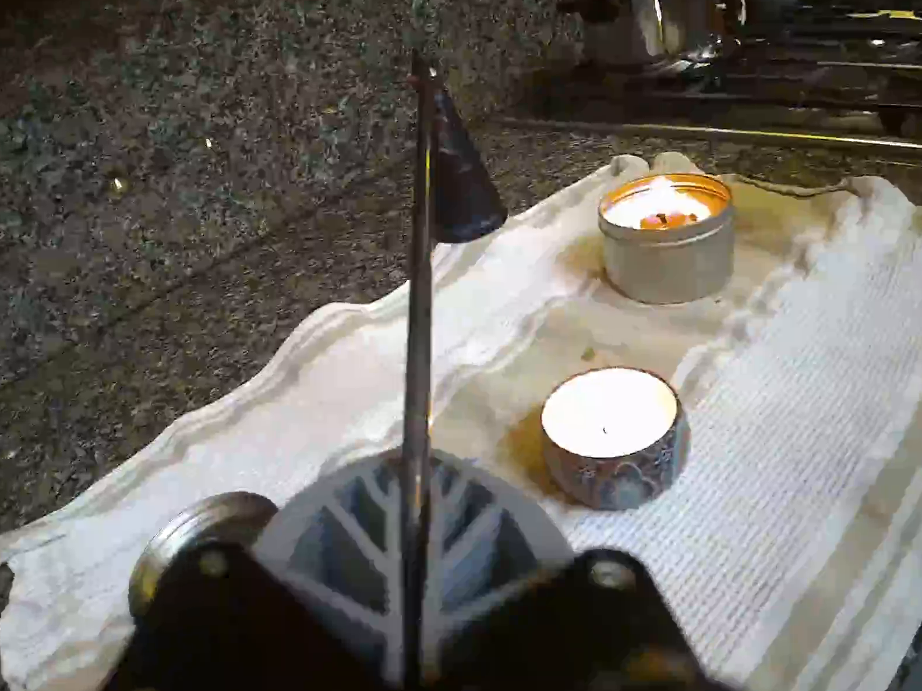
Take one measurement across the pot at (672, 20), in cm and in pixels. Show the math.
Physical size ≈ 18.6 cm
Edges: (583, 38), (744, 3)
Size in the image = √((744 − 583)² + (38 − 3)²) = 165 px
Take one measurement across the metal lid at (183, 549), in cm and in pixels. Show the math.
Physical size ≈ 7.7 cm
Edges: (128, 587), (262, 496)
Size in the image = √((262 − 128)² + (587 − 496)²) = 162 px
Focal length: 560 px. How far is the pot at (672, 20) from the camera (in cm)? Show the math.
Depth = focal length × physical size / size in the image = 560 × 18.6 / 165 = 63.1 cm
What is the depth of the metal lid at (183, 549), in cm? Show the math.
Depth = focal length × physical size / size in the image = 560 × 7.7 / 162 = 26.6 cm
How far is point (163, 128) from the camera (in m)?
0.543
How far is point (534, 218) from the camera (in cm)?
48.4
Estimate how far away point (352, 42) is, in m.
0.643
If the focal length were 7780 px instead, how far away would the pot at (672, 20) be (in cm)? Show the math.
Depth = focal length × physical size / size in the image = 7780 × 18.6 / 165 = 877.0 cm
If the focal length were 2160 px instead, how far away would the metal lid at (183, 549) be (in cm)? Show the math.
Depth = focal length × physical size / size in the image = 2160 × 7.7 / 162 = 102.7 cm
